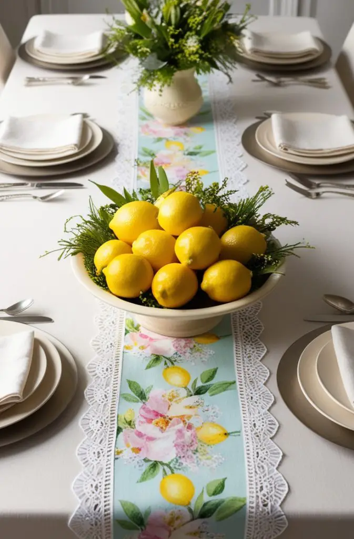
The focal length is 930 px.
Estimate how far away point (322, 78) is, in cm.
256.1
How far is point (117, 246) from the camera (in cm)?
170.3
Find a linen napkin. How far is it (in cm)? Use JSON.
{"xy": [281, 44], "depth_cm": 267.7}
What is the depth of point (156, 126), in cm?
234.1
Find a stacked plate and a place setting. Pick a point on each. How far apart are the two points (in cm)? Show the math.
Stacked plate: at (283, 50), depth: about 263.3 cm
Place setting: at (69, 51), depth: about 260.7 cm
Offset across the image: about 60.2 cm
Depth offset = 263.3 - 260.7 = 2.6 cm
Distance = sqrt(offset across the image^2 + depth offset^2) = sqrt(60.2^2 + 2.6^2) = 60.3 cm
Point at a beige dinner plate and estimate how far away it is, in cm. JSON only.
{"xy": [289, 66], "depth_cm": 262.2}
